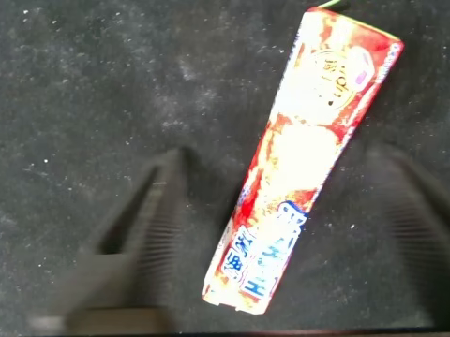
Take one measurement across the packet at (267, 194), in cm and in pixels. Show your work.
Actual size ≈ 12.2 cm
Edges: (210, 303), (358, 21)
Size in the image = sqrt((358 - 210)^2 + (303 - 21)^2) = 318 px
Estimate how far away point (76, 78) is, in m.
0.11
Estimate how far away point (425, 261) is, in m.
0.09
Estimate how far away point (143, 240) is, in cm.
8.1
